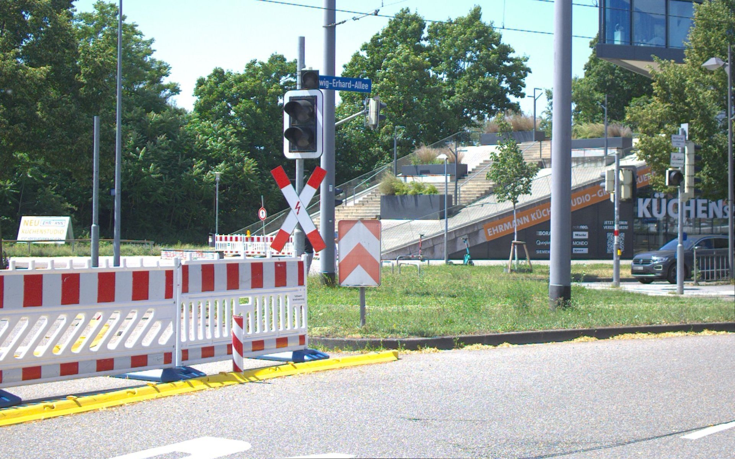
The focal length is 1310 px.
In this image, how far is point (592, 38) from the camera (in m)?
20.6

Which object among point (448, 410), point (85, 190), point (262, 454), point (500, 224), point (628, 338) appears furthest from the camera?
point (85, 190)

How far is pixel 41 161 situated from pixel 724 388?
115 feet

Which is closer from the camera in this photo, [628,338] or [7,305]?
[7,305]

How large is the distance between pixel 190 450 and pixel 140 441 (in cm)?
43

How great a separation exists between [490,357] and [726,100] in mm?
36656

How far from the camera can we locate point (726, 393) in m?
12.2

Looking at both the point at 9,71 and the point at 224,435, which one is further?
the point at 9,71

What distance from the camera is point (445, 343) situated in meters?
14.8

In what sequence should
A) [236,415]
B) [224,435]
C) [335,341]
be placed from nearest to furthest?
[224,435] < [236,415] < [335,341]

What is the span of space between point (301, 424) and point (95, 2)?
38887 millimetres

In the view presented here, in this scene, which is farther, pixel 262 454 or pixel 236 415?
pixel 236 415

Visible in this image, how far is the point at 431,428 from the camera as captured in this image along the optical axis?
31.6 ft

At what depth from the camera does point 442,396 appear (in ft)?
36.9

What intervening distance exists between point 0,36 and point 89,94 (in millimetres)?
4105

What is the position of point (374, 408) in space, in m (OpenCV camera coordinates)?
(0.08, 1.49, 10.68)

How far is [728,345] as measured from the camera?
1683 cm

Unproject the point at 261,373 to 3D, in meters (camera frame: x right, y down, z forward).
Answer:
(-0.93, 1.34, 11.85)

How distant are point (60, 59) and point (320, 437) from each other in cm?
3787

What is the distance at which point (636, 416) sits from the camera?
10559 mm

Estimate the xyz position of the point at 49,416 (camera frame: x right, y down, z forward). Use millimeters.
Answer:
(-2298, 1393, 9573)

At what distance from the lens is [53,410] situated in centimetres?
944

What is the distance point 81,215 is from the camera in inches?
3013
